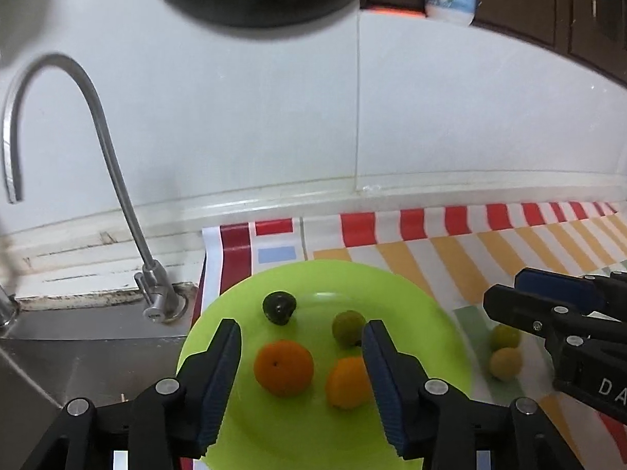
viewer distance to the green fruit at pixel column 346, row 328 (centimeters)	23.8
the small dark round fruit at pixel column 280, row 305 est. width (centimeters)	2.7
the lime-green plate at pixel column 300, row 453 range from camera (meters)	0.174
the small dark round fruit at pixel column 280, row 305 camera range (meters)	0.254
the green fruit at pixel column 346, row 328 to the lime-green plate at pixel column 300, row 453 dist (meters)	0.102
